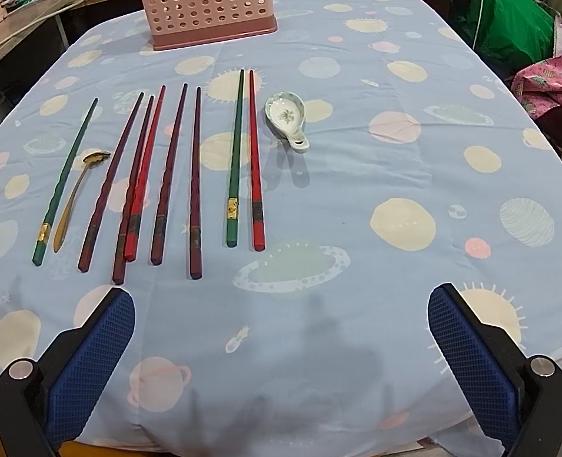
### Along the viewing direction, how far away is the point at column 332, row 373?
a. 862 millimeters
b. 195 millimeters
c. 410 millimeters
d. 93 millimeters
b

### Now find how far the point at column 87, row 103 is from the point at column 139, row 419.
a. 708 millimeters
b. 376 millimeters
b

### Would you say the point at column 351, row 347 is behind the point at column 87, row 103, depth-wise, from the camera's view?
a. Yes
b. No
b

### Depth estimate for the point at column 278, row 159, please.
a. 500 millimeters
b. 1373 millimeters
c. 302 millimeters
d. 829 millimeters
c

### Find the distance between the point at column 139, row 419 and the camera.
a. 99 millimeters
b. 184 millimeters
b

